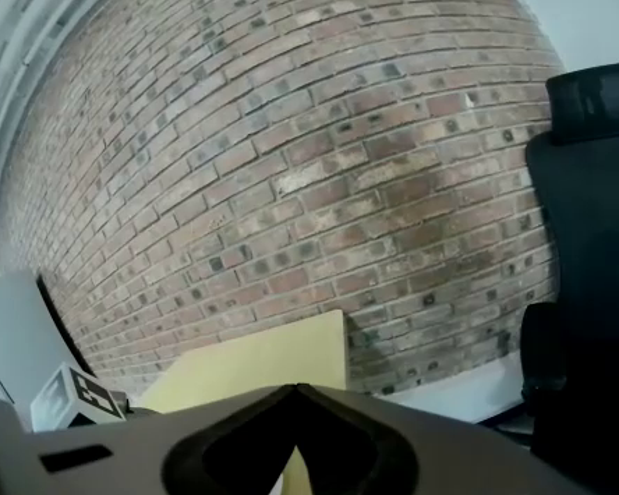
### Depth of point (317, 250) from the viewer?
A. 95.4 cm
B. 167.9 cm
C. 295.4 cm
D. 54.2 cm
D

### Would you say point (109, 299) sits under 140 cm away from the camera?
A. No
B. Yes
B

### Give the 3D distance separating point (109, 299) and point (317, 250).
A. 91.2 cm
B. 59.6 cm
A

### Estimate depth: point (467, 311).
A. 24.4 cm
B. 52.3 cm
B

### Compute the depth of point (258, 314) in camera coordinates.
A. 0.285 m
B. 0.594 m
B

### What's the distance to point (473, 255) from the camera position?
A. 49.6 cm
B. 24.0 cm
A

